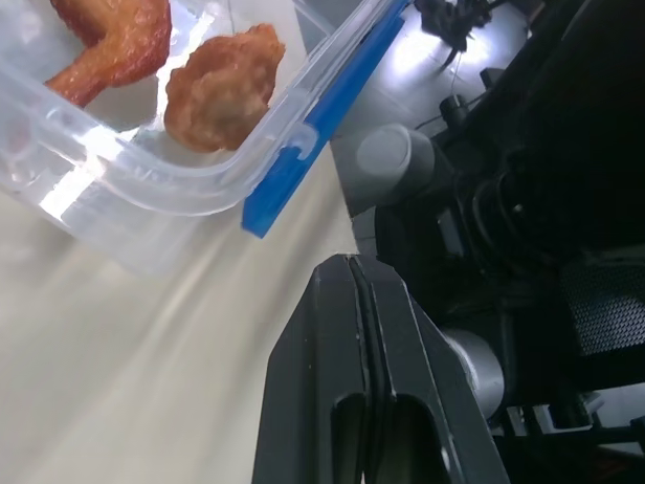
The z-distance from the camera to the spot at pixel [182, 425] is 13.5 cm.
The depth of the spot at pixel [419, 179] is 44.7 cm.
The estimated depth of the spot at pixel [13, 244] from the camera is 13.7 cm.
Between the spot at pixel [187, 386] and the spot at pixel [249, 95], the one lying at greater depth is the spot at pixel [249, 95].
